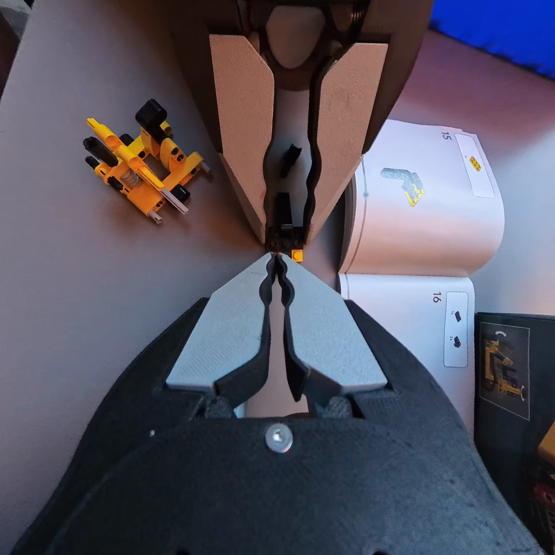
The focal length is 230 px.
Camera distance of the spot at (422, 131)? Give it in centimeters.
16.2 cm
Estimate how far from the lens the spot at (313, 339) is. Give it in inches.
3.1 in
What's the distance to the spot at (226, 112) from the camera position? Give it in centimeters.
10.1 cm
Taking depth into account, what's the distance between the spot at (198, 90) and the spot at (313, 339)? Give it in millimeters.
109 mm
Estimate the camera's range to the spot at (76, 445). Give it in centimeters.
14.6 cm
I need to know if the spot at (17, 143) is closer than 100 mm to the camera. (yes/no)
no
